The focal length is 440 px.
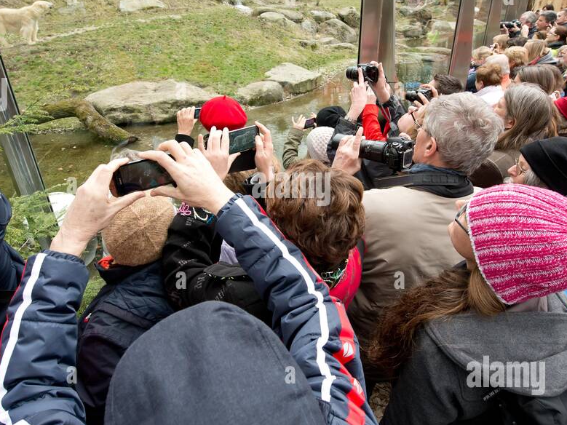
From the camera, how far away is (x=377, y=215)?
1.88 metres

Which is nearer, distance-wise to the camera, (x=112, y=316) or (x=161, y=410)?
(x=161, y=410)

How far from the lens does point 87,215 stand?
3.81 ft

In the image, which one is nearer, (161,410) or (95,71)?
(161,410)

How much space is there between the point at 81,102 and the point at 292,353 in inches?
127

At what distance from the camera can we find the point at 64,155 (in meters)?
3.72

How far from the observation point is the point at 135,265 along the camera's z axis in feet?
5.02

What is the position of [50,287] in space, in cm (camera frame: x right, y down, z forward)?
(-56, 18, 107)

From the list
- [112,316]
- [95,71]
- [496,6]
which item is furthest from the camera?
[496,6]

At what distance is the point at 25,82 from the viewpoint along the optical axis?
3.36 metres

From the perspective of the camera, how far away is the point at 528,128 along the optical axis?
296cm

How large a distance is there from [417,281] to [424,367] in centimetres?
67

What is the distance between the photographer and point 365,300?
6.47ft

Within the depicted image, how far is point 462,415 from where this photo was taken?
1.23m

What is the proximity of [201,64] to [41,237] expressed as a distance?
209 centimetres

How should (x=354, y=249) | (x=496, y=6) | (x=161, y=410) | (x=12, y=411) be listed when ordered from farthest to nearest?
(x=496, y=6)
(x=354, y=249)
(x=12, y=411)
(x=161, y=410)

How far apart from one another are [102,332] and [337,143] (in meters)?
1.74

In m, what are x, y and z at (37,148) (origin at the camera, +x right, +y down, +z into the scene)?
(-2.00, -0.51, 3.63)

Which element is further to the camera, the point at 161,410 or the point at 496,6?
the point at 496,6

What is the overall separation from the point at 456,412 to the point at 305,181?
0.86 meters

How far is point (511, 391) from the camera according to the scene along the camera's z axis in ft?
3.90

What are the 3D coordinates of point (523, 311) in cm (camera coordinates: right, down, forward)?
(69, 28, 125)

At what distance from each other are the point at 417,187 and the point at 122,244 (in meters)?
1.26
